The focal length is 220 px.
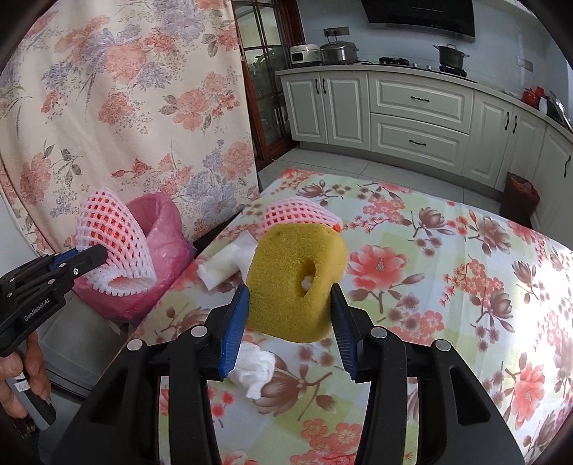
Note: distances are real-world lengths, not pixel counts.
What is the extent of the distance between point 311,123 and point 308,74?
43.4cm

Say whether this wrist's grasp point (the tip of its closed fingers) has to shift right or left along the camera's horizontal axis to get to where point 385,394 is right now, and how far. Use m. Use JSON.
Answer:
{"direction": "right", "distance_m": 0.026}

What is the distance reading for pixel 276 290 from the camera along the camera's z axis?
11.5 cm

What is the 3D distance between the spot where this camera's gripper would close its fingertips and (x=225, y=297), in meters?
0.17

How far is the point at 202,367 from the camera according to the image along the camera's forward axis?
2.37 inches

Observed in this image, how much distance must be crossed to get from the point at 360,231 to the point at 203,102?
1.633 ft

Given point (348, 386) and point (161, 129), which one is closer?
point (348, 386)

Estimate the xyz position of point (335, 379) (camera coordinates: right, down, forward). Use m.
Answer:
(0.047, 0.140, 0.180)

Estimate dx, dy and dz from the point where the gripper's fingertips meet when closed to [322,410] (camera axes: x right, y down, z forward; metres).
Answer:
(0.031, 0.128, 0.030)

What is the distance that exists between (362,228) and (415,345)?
0.848 ft

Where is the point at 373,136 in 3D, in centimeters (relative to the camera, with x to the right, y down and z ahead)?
(64.1, -74.5, 144.4)

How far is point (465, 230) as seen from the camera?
26.5 centimetres

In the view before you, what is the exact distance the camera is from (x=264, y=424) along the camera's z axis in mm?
156

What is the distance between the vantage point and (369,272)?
259mm

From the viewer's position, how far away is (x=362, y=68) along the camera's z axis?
1104 millimetres

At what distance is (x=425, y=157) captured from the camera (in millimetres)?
1279

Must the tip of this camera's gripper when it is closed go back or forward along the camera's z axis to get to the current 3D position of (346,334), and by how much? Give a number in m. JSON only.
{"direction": "back", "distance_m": 0.051}

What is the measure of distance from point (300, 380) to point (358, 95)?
5.445 ft

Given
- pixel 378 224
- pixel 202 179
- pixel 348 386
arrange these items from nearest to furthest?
pixel 348 386
pixel 378 224
pixel 202 179

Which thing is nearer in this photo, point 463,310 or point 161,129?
point 463,310

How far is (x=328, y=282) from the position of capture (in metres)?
0.11

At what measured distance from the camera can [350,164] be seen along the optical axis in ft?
5.42

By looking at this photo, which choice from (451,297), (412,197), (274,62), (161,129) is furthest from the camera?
(274,62)

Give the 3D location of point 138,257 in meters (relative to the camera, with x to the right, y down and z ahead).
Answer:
(-0.134, 0.019, 0.165)

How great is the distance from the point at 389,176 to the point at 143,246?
5.275ft

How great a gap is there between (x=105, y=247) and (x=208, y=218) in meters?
0.48

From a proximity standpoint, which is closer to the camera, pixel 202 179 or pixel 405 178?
pixel 202 179
